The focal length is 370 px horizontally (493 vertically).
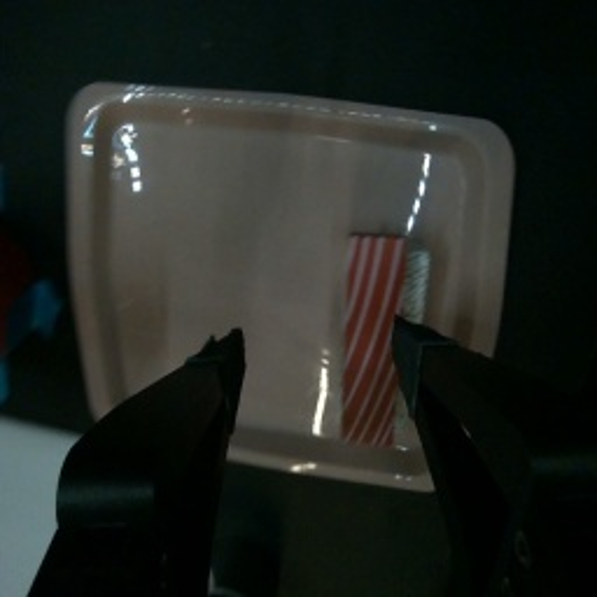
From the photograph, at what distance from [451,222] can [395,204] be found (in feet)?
0.105

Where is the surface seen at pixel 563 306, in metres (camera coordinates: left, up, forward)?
(-0.154, -0.003, 0.211)

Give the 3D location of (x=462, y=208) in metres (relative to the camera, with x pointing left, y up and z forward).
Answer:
(-0.091, 0.038, 0.201)

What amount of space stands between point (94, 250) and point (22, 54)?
93 millimetres

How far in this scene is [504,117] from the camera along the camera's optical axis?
0.627 feet

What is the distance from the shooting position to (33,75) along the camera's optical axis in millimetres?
217

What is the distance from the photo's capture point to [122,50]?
207 millimetres

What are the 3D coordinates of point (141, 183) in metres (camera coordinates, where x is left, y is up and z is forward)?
(0.095, 0.053, 0.220)

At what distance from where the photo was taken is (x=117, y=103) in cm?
21.1

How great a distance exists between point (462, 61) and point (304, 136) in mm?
87

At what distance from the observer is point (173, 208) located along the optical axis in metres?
0.221

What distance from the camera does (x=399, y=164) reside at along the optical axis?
0.653 ft

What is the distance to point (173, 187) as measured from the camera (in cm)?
21.8

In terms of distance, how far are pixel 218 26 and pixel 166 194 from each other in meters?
0.076

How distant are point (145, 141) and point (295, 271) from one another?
0.104 m

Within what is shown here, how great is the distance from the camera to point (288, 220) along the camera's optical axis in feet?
0.701

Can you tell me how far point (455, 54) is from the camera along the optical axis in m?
0.187

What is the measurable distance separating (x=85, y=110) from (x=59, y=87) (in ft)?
0.068
